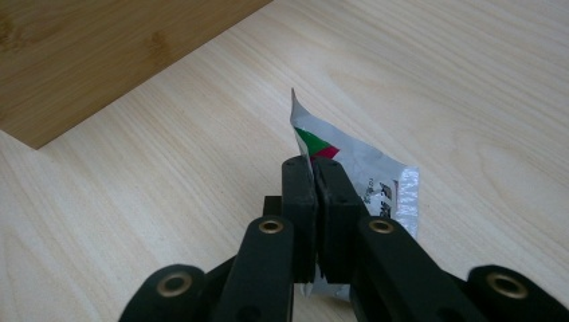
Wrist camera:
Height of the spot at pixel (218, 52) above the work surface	0 mm
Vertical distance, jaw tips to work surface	28 mm
